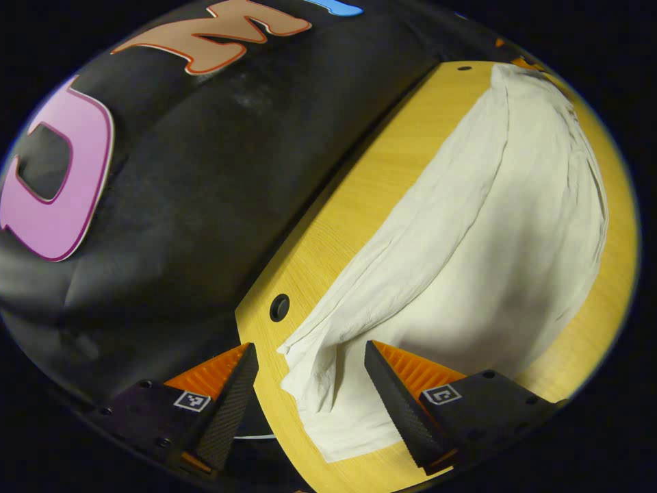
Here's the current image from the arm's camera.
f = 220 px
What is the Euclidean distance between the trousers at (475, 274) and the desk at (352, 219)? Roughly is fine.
approx 221 mm
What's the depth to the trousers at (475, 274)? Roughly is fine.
It's 167 mm away.
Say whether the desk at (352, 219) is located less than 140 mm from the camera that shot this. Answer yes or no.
No
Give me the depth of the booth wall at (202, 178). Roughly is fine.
About 257 mm.
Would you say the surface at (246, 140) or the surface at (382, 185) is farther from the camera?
The surface at (382, 185) lies farther out.
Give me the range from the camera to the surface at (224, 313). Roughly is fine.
Roughly 426 mm from the viewpoint.
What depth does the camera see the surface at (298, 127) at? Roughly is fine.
Close to 317 mm.
